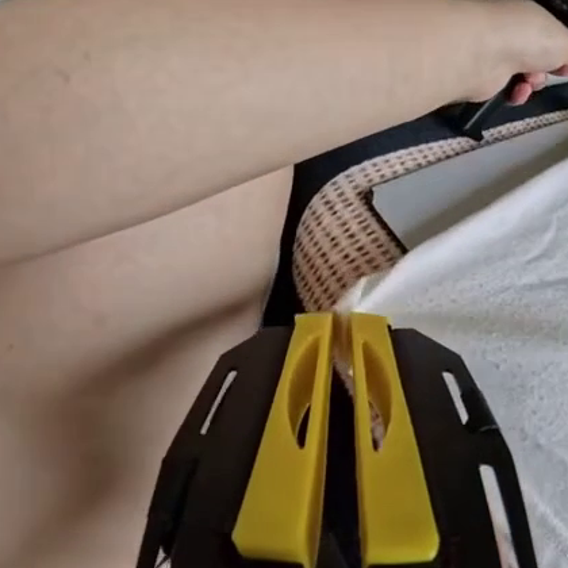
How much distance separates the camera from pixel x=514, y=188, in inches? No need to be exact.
11 in.
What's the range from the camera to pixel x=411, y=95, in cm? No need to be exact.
18 cm.
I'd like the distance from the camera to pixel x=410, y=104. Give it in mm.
182 mm.
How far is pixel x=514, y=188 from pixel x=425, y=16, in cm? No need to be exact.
17 cm.
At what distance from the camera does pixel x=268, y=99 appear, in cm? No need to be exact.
14 cm.
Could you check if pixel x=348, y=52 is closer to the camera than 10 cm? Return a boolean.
False
